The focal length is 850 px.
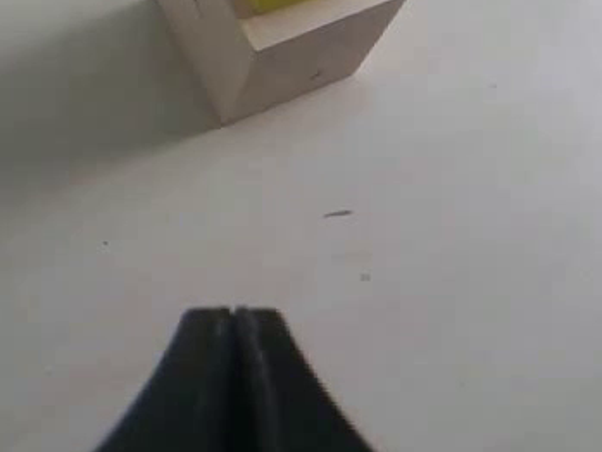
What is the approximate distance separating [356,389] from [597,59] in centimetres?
22.9

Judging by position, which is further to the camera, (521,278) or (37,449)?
(521,278)

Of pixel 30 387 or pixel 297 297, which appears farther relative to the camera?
pixel 297 297

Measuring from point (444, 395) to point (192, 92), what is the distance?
0.599ft

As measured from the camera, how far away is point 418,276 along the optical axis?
1.342 ft

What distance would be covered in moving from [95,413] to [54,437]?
0.061 ft

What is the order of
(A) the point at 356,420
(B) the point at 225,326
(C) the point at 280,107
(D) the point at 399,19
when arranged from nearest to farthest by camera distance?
(B) the point at 225,326 → (A) the point at 356,420 → (C) the point at 280,107 → (D) the point at 399,19

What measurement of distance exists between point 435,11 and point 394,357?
188 millimetres

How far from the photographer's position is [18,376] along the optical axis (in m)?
0.352

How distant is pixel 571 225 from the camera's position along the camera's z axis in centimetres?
43.7

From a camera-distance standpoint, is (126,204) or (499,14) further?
(499,14)

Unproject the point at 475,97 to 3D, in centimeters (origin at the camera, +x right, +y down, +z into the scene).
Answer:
(9.0, -6.7, 44.7)

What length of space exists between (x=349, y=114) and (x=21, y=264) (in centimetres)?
17.4

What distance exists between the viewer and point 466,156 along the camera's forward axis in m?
0.435

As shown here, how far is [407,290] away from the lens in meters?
0.406

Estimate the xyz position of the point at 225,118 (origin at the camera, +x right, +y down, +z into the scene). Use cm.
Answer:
(-3.6, -5.2, 40.3)

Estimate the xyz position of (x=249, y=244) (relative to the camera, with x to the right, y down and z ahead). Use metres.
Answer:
(-0.024, 0.008, 0.393)

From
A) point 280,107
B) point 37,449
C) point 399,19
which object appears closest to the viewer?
point 37,449

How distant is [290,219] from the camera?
15.82 inches

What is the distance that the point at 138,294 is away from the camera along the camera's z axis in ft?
1.228

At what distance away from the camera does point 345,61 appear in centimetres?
40.4

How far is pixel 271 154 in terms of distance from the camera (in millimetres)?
409

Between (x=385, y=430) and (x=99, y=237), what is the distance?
15.1 cm
